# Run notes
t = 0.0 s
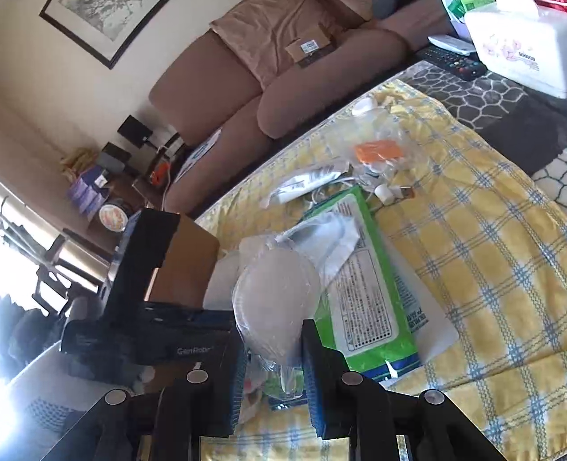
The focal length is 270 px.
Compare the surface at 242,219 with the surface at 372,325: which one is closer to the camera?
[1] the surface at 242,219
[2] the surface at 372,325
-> 2
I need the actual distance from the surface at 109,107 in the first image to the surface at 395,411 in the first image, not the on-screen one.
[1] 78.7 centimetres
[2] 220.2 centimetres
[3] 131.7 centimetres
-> 2
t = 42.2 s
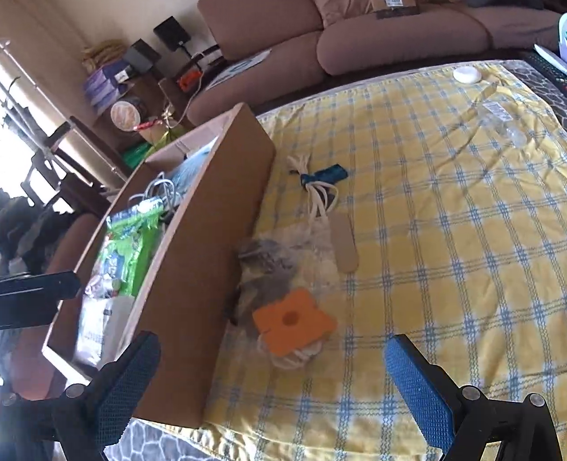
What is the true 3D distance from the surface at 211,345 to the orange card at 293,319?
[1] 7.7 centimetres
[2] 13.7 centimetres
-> 1
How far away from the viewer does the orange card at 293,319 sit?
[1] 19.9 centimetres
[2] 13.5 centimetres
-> 1
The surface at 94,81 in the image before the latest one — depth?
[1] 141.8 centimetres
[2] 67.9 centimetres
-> 1
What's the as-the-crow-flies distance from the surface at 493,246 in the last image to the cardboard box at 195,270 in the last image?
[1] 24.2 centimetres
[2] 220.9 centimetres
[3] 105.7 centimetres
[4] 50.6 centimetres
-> 1
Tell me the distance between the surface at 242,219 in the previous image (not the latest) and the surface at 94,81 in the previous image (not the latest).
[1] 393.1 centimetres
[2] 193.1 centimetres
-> 2
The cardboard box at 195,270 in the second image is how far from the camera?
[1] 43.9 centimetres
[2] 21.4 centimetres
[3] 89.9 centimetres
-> 2
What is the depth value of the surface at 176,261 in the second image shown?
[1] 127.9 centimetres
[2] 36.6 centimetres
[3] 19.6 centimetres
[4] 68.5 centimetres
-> 3
